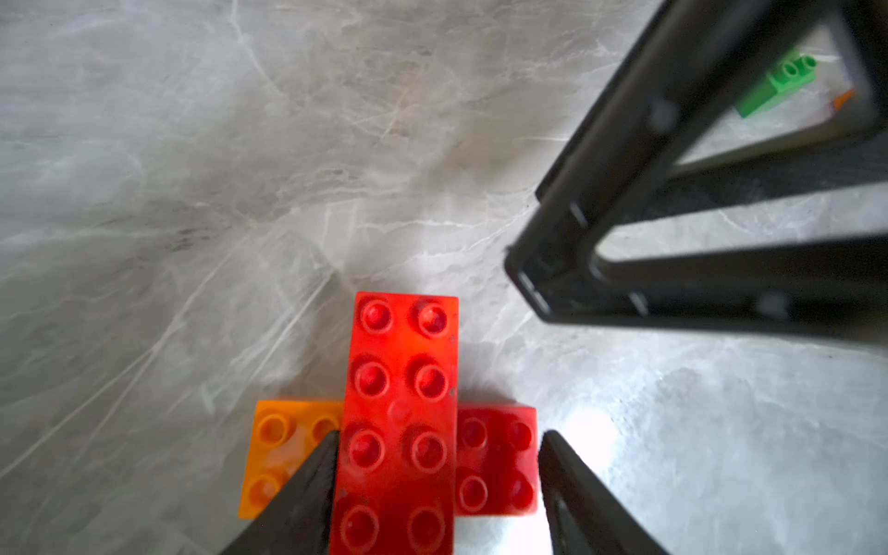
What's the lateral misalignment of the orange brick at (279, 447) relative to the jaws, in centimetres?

left 5.3 cm

